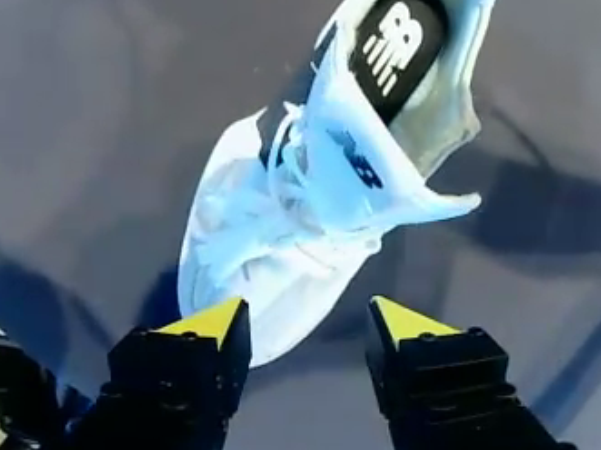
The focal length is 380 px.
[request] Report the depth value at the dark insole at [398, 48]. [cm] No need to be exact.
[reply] 22
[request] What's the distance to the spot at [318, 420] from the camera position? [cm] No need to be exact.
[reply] 28
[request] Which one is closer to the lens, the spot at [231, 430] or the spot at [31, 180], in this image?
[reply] spot at [31, 180]
